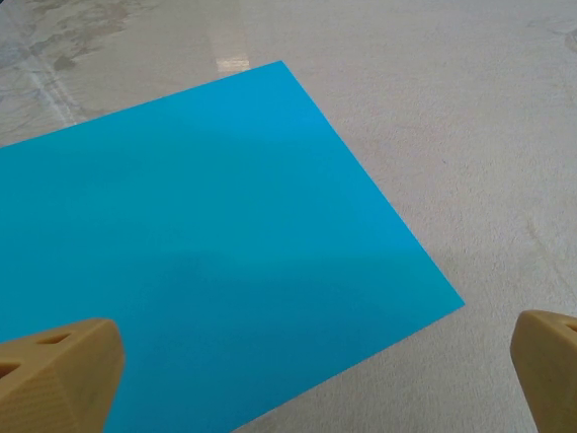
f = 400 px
Euclidean distance to the teal paper at (207, 217) from fingertips: 11.6 cm
